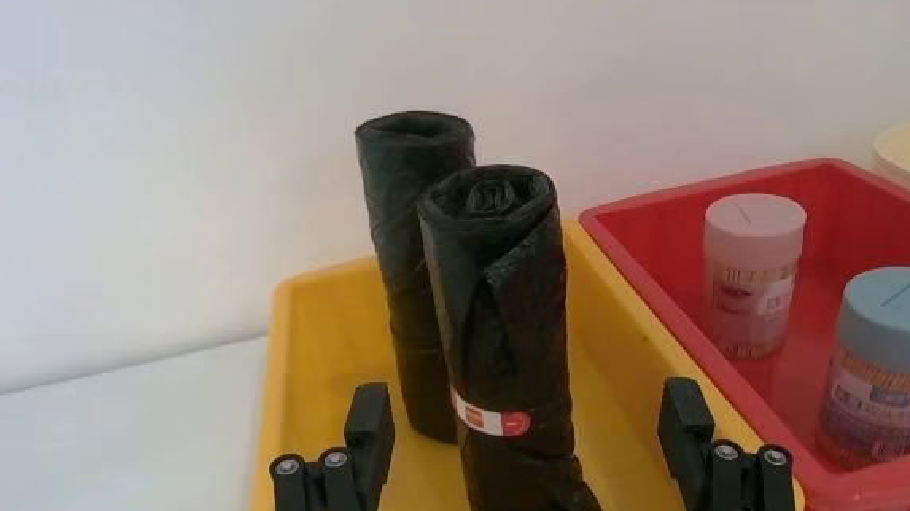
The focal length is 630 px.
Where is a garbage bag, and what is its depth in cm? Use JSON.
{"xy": [408, 148], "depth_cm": 24.2}
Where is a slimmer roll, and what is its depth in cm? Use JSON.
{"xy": [489, 218], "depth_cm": 17.0}
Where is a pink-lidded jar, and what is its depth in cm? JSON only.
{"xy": [754, 228], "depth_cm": 32.1}
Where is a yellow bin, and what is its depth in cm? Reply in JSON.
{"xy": [330, 347], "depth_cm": 39.4}
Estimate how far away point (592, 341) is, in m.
0.366
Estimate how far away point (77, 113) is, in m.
0.346
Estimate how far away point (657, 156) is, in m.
0.448
